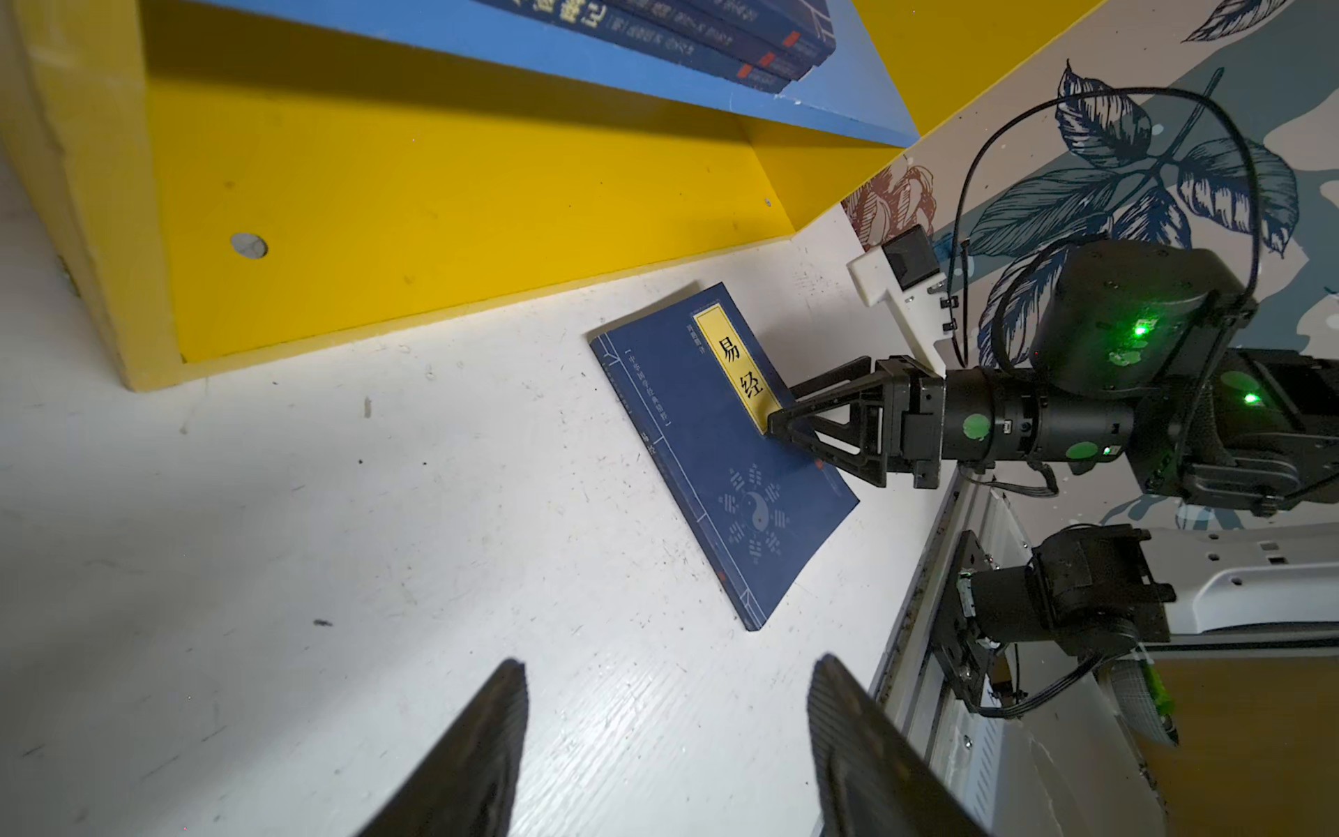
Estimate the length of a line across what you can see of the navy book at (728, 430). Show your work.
True span ≈ 18.6 cm
Edges: (661, 309), (803, 566)
Span in pixels = √((803 − 661)² + (566 − 309)²) = 294 px
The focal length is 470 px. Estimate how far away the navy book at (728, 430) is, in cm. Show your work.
Distance = focal length × true span / span in pixels = 470 × 18.6 / 294 = 29.7 cm
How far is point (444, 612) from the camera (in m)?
0.181
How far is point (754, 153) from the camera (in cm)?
49.8
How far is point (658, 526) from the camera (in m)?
0.262
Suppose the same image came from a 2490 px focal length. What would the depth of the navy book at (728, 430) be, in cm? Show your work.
Distance = focal length × true span / span in pixels = 2490 × 18.6 / 294 = 157.5 cm
